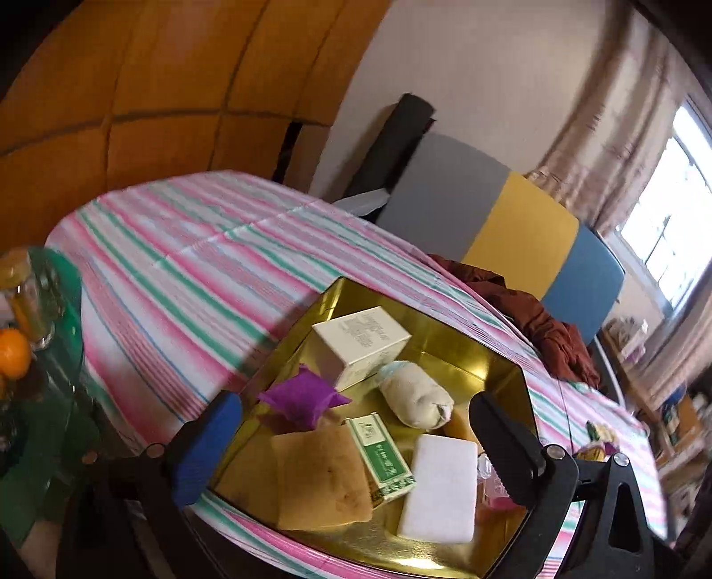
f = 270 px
If this photo were rotated 180 degrees, which side of the white block at (438,488) would the tan sponge at (318,479) be on: right or left?
(a) left
(b) right
(b) right
If a laser pointer's dot moved from the tan sponge at (318,479) to the white block at (438,488) on a screen displaying this picture, would it travel left or right?
(a) left
(b) right
(b) right
